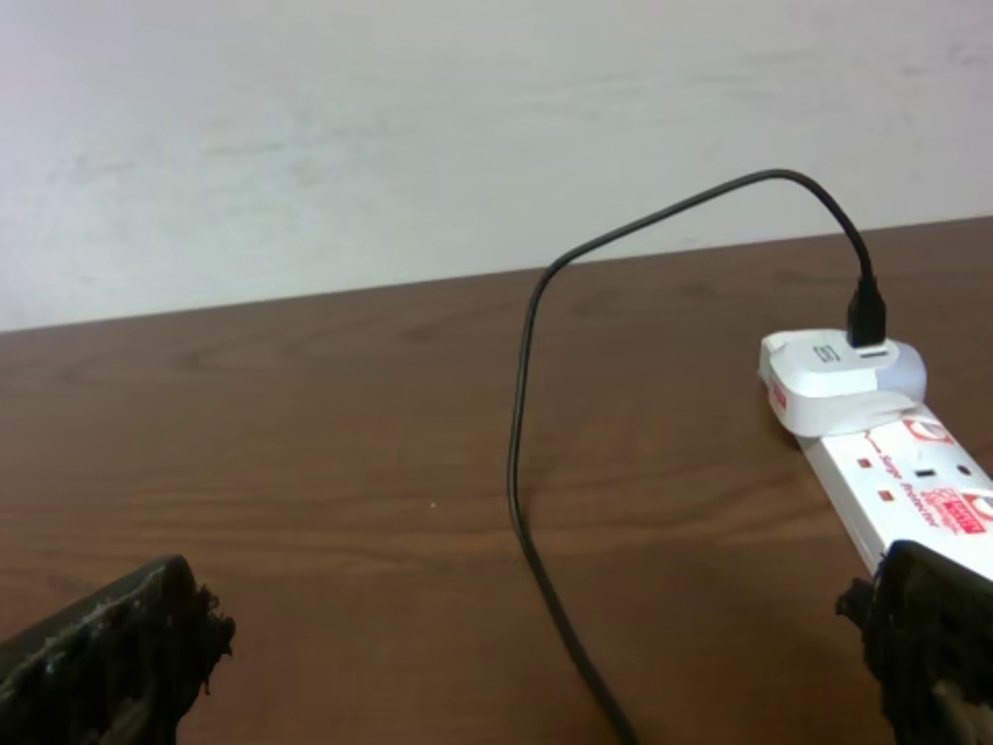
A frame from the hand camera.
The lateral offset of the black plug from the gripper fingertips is 16.9 centimetres right.
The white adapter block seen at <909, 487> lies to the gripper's right.
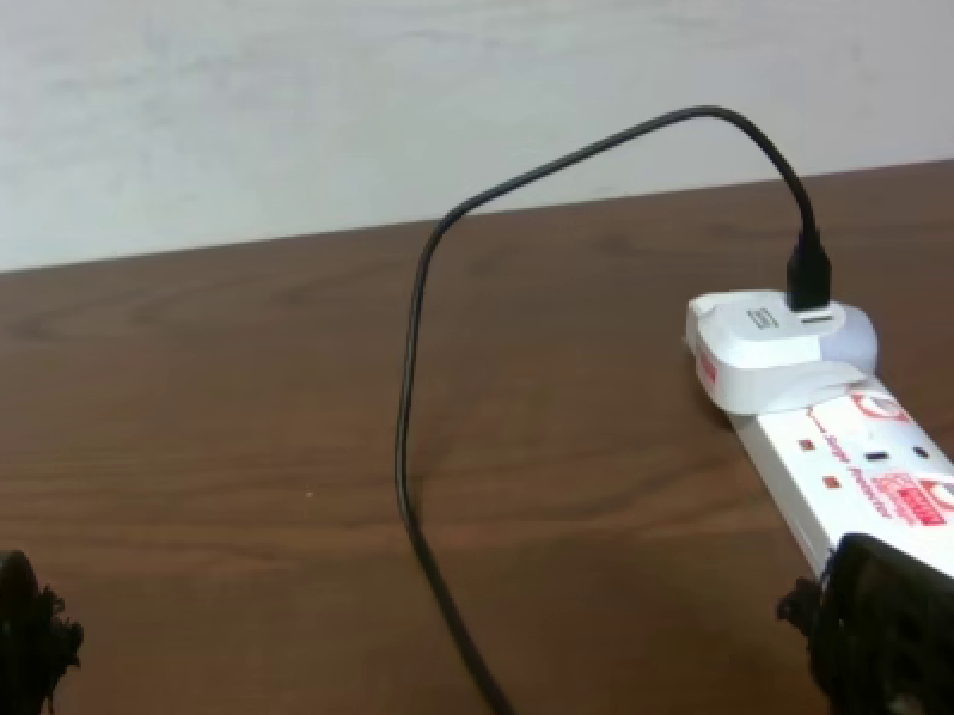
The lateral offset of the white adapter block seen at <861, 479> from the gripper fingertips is 16.8 centimetres right.
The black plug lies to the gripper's right.
